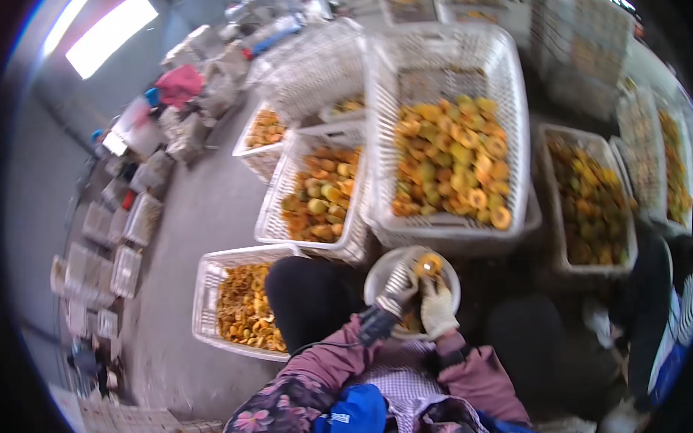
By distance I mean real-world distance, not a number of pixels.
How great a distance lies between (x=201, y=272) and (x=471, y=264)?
3.546 ft

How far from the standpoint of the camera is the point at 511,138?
43.9 cm

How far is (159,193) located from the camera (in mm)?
1973

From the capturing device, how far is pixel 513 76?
1.146 ft

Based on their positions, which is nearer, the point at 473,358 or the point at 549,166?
the point at 473,358

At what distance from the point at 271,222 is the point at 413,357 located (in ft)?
2.148

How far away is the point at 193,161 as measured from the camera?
6.172ft

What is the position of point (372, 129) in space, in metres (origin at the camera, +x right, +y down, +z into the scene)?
(0.059, -0.199, 0.503)

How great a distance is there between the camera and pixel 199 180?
1752 mm

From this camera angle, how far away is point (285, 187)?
90.2cm

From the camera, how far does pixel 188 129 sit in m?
2.167

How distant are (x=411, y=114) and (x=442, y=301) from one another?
0.552 m

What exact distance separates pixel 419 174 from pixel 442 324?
0.445m

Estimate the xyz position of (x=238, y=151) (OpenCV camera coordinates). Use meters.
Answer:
(-0.552, -0.329, 1.062)

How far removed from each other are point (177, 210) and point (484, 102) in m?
2.256

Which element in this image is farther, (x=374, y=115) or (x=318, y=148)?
(x=318, y=148)

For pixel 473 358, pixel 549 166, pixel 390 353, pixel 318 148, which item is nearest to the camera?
pixel 473 358

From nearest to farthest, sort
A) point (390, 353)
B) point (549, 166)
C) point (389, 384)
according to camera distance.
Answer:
1. point (389, 384)
2. point (390, 353)
3. point (549, 166)

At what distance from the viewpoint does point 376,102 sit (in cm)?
49.8

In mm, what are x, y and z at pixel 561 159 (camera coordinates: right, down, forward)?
(760, -212, 537)

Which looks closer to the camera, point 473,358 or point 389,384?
point 473,358

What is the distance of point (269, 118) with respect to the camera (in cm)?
114.8

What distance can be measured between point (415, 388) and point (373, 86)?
2.073 ft
